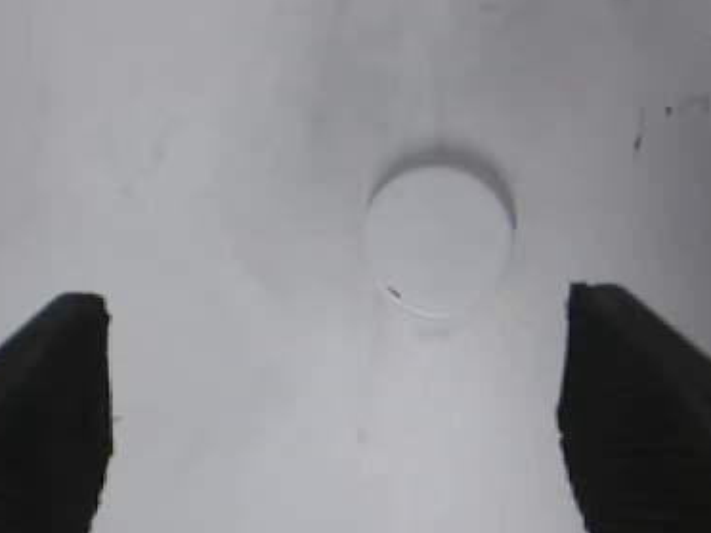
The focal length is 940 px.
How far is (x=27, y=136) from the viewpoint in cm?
25.6

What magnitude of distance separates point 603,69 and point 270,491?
0.141 metres

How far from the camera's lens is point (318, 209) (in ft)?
0.811

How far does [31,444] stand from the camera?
9.6cm

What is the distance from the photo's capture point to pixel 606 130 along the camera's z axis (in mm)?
233

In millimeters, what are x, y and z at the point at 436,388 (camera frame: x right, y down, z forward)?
(21, 32, 250)

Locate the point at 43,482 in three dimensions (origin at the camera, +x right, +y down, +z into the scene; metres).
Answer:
(-0.032, 0.022, 0.100)

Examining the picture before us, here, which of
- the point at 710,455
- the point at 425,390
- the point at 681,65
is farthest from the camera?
the point at 425,390

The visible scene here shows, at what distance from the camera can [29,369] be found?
0.096 m

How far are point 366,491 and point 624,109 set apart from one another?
12.0cm

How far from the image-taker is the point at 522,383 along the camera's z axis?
0.808 ft

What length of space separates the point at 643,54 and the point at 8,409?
7.26 inches

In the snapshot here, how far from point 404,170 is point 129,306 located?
3.33 inches

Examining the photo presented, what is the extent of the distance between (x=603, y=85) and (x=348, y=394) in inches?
4.08

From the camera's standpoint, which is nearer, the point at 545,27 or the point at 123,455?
the point at 545,27

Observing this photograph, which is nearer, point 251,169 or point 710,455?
point 710,455

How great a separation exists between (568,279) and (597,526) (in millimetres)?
133

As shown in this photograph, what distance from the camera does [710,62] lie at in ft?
0.742

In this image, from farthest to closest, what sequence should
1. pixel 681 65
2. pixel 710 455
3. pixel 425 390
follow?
1. pixel 425 390
2. pixel 681 65
3. pixel 710 455

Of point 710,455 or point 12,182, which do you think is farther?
point 12,182

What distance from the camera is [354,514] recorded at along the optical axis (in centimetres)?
25.9

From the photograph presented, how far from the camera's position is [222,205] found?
0.251 meters

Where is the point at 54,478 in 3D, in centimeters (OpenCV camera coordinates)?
(-3.2, 2.2, 10.3)
